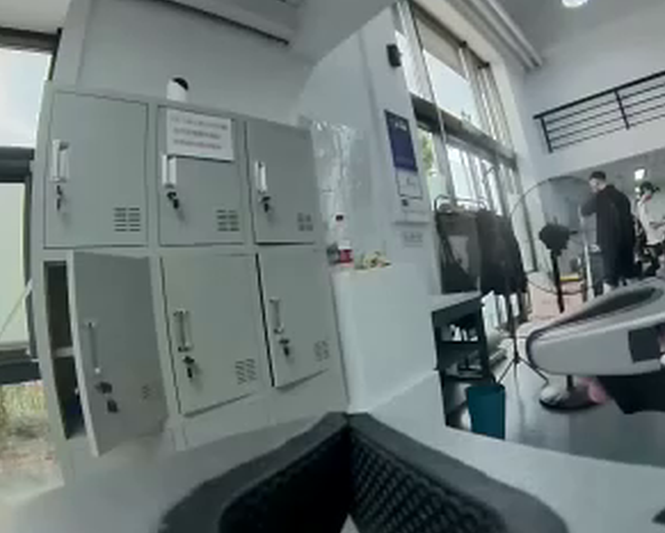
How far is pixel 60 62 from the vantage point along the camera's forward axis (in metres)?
1.06

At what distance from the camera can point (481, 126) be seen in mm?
4416

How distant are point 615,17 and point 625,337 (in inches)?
283.95

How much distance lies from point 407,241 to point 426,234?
9.72 inches

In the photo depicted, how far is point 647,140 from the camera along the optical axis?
4006 millimetres

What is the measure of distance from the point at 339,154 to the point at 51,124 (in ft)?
3.64

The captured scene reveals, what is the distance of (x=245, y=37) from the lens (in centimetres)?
170.9

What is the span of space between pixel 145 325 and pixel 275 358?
16.02 inches

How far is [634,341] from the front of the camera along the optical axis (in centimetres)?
15.3

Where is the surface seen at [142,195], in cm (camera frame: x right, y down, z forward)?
(-52.4, -19.1, 87.5)

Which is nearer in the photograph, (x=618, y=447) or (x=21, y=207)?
(x=21, y=207)

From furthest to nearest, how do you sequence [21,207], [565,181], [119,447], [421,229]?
[565,181], [421,229], [21,207], [119,447]

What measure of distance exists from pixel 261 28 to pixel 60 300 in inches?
70.77

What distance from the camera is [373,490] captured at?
0.295ft

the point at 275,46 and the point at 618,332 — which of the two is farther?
the point at 275,46

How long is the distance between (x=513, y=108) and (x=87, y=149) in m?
6.01

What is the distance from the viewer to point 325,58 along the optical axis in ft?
6.90

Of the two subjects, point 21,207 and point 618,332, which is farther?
point 21,207

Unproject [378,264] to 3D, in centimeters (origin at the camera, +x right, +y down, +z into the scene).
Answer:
(19.2, -0.9, 143.8)

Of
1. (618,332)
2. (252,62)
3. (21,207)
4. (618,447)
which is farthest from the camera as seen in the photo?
(252,62)

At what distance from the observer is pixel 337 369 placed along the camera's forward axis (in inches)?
48.32

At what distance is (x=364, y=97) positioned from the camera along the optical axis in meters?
2.31

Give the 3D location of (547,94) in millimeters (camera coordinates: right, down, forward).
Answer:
(3866, -3064, 5161)
